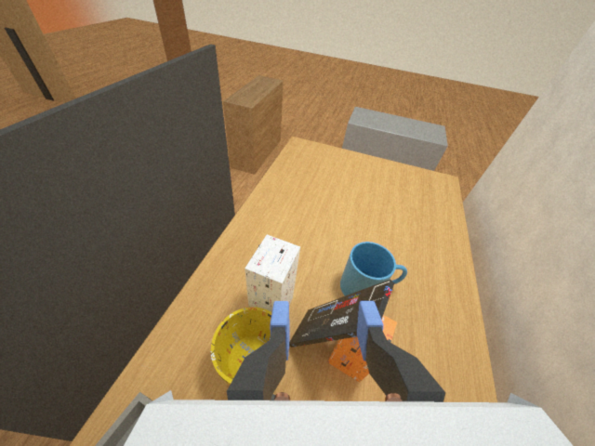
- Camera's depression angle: 46 degrees
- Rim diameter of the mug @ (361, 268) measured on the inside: 85mm
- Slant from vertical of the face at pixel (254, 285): 0 degrees
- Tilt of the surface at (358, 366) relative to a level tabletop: 90 degrees
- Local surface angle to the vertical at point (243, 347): 90 degrees
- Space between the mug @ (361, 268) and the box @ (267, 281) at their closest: 112mm
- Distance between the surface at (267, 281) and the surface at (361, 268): 297mm
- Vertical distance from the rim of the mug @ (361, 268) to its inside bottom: 102mm
